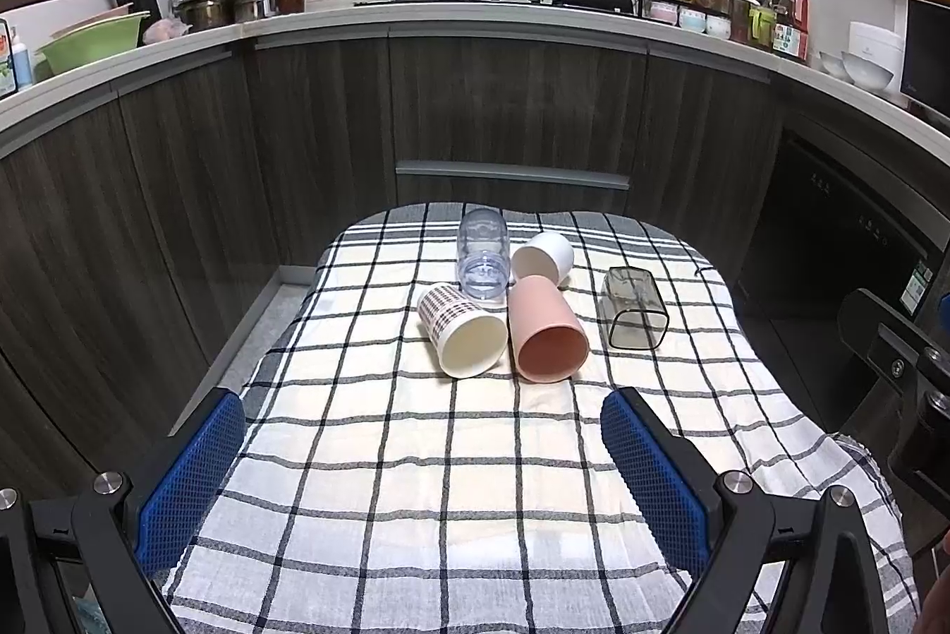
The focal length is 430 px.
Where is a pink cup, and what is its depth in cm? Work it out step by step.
Position in the image: (545, 330)
Edges: (510, 334), (580, 322)
Apparent size = sqrt((580 - 510)^2 + (334 - 322)^2) = 71 px
True size ≈ 6.9 cm
Distance = focal length * true size / apparent size = 430 * 6.9 / 71 = 41.8 cm
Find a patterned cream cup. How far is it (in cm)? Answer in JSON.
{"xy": [461, 330], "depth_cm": 40.8}
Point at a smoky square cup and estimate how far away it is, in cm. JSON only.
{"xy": [633, 308], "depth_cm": 44.3}
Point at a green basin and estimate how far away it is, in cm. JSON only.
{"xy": [89, 40], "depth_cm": 68.6}
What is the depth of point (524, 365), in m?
0.418
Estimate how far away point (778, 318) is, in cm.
80.8
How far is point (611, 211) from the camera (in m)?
1.044
